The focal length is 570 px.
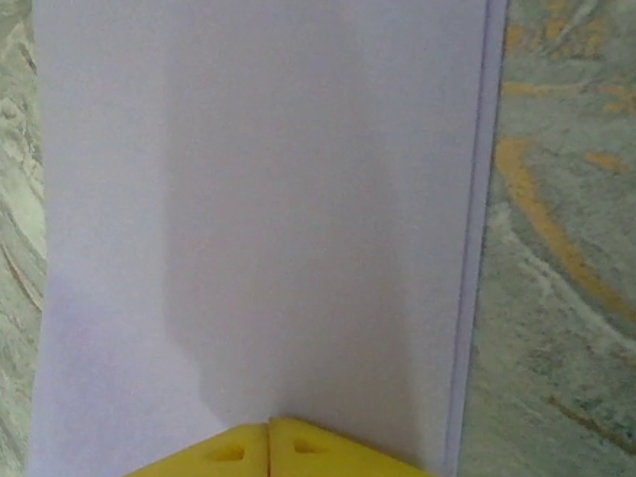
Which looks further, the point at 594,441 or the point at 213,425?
the point at 213,425

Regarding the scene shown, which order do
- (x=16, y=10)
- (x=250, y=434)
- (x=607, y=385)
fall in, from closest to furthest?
(x=607, y=385)
(x=250, y=434)
(x=16, y=10)

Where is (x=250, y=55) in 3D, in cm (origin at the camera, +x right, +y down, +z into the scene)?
(-1.0, -2.7, 8.3)

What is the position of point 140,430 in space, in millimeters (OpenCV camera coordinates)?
(-38, 41, 118)

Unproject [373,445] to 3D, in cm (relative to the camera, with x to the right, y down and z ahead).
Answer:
(0.8, 3.0, 8.3)

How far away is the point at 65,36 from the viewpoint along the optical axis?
0.363 feet

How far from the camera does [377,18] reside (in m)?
0.07

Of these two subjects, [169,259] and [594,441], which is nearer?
[594,441]

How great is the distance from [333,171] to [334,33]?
18mm

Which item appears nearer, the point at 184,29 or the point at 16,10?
the point at 184,29

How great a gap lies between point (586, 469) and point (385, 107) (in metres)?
0.05

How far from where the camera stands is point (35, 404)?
0.15 m

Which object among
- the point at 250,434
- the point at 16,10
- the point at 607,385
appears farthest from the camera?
the point at 16,10

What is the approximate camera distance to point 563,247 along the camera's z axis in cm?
6.3

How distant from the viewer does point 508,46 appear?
2.47 inches

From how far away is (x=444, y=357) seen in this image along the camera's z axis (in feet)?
0.24

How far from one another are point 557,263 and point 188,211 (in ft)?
0.20

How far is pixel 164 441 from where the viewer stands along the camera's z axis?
0.11m

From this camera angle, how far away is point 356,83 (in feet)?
0.24

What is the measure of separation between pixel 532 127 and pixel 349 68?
0.03 m

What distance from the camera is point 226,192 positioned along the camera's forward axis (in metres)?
0.09

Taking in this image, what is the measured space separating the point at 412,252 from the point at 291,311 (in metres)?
0.02

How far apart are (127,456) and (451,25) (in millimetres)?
109
